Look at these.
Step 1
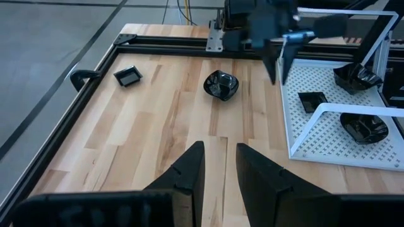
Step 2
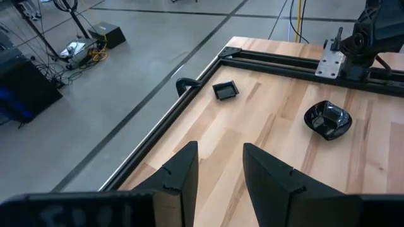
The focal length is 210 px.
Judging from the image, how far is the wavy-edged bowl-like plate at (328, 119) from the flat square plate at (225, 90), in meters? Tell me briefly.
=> The distance is about 0.258 m.
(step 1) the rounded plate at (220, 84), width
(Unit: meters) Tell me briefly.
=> It's about 0.083 m across.
